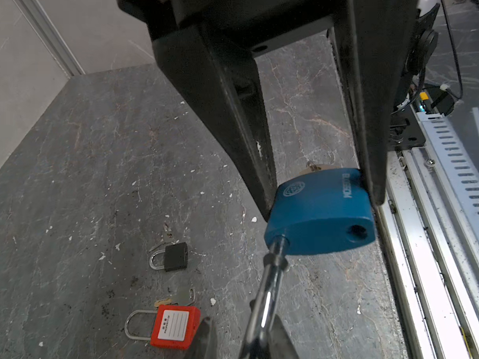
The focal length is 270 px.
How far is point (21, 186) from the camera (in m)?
0.511
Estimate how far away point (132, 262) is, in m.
0.366
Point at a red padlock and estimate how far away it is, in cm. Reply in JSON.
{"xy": [177, 320], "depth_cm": 28.9}
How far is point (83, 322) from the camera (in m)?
0.331
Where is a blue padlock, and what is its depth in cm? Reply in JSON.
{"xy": [322, 212], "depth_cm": 9.0}
